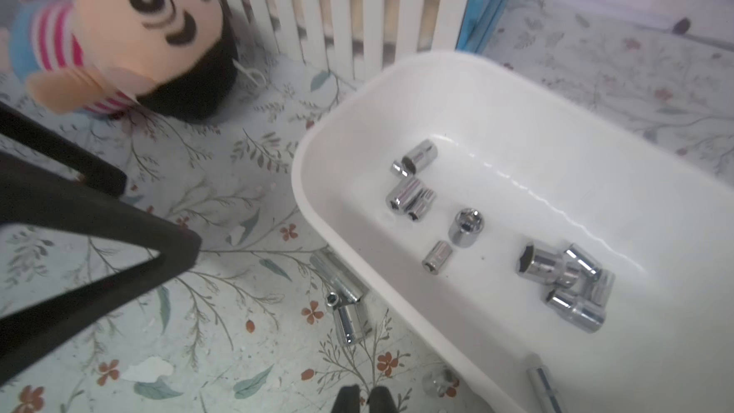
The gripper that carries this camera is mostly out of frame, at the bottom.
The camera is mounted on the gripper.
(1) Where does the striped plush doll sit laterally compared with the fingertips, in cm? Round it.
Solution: 20 centimeters left.
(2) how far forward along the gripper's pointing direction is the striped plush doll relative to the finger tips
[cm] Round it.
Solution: The striped plush doll: 18 centimeters.
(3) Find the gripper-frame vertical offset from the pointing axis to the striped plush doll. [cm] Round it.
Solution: Around 11 centimeters up, I think.
